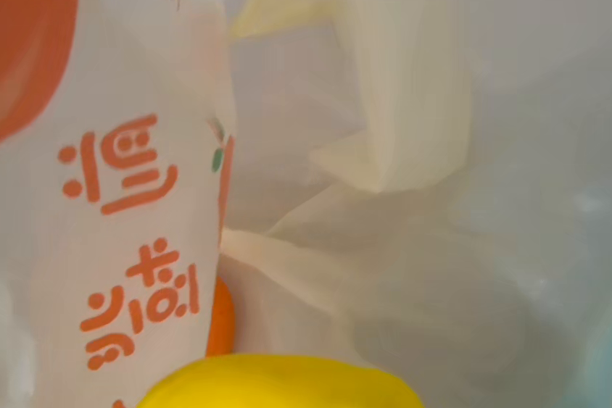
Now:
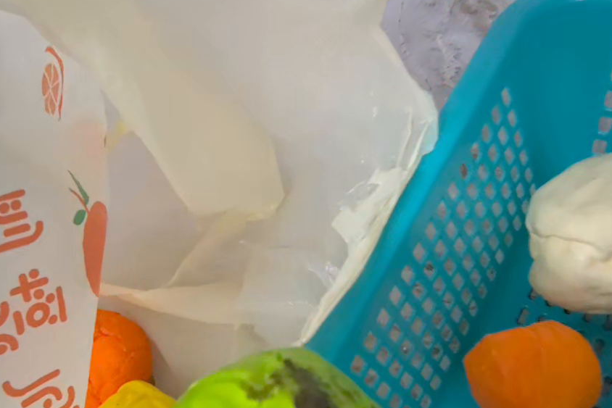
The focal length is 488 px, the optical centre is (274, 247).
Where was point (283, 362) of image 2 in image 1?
moved
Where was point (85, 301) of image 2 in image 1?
[209, 277]
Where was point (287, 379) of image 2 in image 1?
moved
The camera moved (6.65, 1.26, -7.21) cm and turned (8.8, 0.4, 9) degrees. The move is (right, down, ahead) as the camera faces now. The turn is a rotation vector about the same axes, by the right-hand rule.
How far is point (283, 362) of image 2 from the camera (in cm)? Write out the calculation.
Same point in image 1: it moved, so can't triangulate
Depth by eye ≈ 9.5 cm
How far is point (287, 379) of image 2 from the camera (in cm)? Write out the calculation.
Same point in image 1: it moved, so can't triangulate
Depth by eye ≈ 9.1 cm
